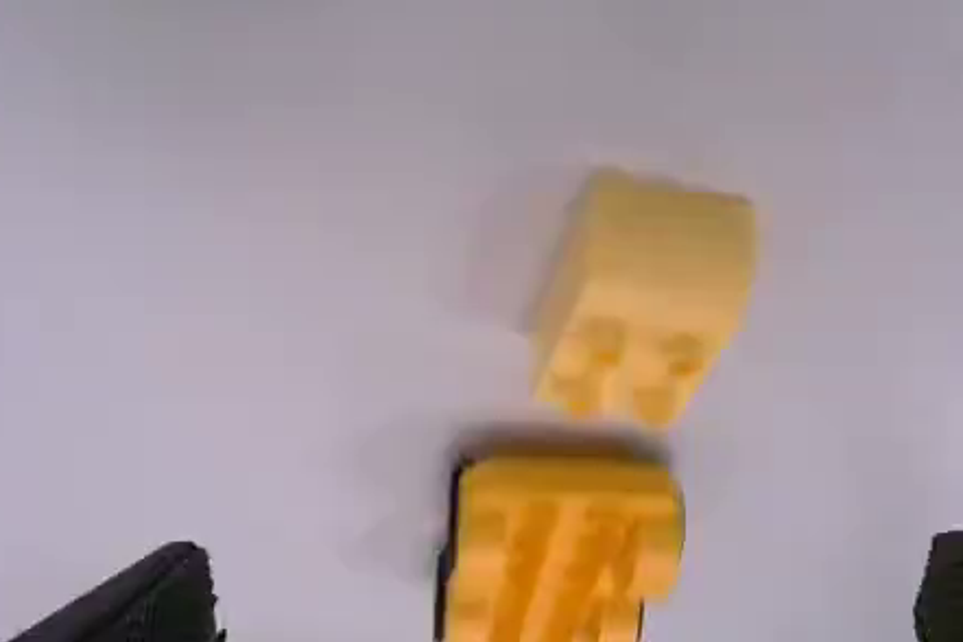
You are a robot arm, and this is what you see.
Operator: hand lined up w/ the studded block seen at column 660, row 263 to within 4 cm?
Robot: yes
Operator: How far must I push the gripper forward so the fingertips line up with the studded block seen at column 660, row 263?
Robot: 70 mm
